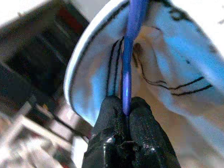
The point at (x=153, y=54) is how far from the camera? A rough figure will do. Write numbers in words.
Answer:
One hundred two millimetres.
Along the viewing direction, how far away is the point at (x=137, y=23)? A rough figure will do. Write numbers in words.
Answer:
Sixty-four millimetres.
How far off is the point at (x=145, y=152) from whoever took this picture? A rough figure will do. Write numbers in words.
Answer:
Fifty-six millimetres.
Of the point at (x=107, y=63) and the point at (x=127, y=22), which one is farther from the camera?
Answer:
The point at (x=107, y=63).
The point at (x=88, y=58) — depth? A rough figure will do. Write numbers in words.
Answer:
Eighty-three millimetres.
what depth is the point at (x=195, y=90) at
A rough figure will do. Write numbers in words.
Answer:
Ninety-six millimetres.
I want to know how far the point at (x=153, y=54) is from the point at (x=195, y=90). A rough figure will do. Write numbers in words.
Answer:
Thirty-seven millimetres.
